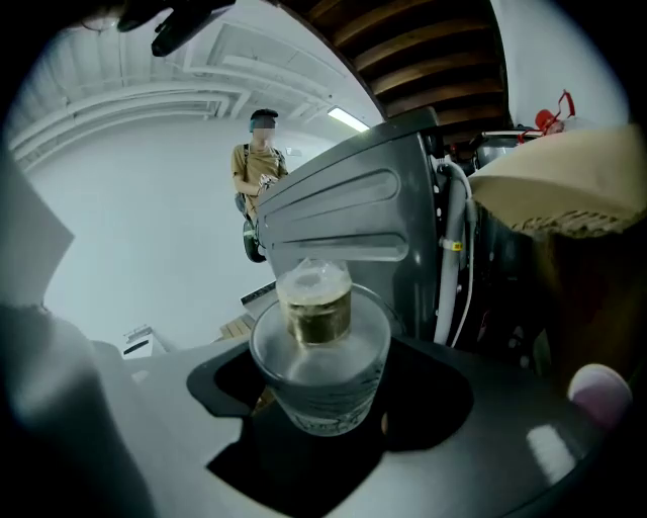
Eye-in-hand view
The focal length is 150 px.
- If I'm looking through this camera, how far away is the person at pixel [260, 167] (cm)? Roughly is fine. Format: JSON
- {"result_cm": 93}
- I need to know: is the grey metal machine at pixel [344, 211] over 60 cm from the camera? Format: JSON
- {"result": false}
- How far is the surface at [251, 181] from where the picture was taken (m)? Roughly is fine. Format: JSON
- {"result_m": 0.93}
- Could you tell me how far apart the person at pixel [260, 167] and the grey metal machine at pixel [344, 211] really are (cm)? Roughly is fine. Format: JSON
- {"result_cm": 99}
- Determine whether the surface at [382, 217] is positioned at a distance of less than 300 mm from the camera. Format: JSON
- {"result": true}
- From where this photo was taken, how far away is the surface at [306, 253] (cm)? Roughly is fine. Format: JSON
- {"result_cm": 38}
